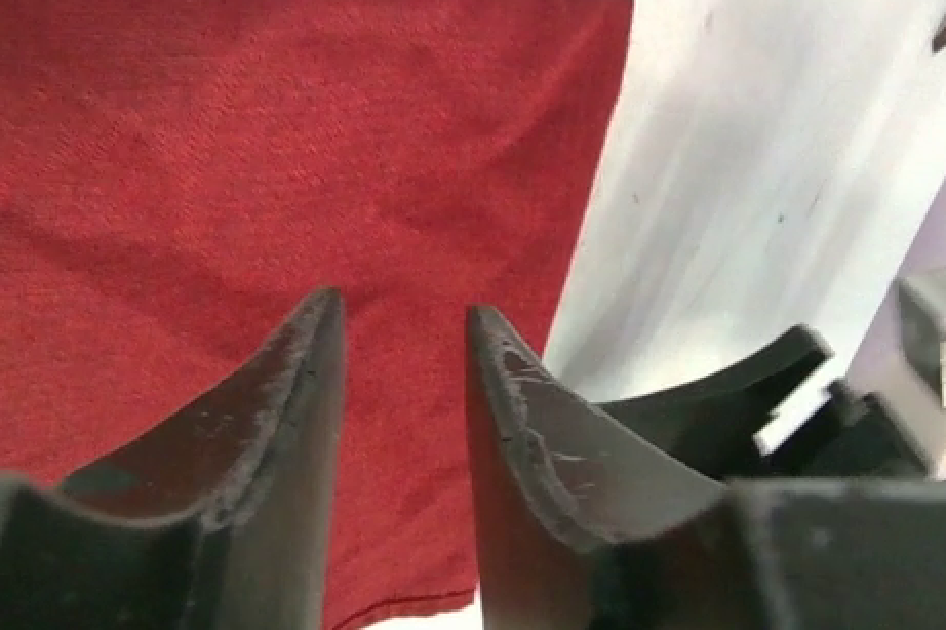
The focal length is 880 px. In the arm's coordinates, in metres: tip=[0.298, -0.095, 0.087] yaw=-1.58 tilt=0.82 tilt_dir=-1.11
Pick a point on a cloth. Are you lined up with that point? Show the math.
Cloth: at (17, 117)
Going straight down, the gripper lands at: (178, 176)
Offset right in the picture ≈ -0.031 m
Offset up in the picture ≈ 0.025 m
Picture right, in the arm's axes = (cos(yaw), sin(yaw)) = (cos(-1.58), sin(-1.58)) = (-0.009, -1.000)
Picture up, in the arm's axes = (-sin(yaw), cos(yaw)) = (1.000, -0.009)
Move = offset right × picture right + offset up × picture up = -0.031 × (-0.009, -1.000) + 0.025 × (1.000, -0.009) = (0.025, 0.031) m
Target = tip + move = (0.298, -0.095) + (0.025, 0.031) = (0.323, -0.064) m
Length of the move = √(0.025² + 0.031²) = 0.040 m
Lined up (within 0.02 m)? 0.040 ≥ 0.02, so no
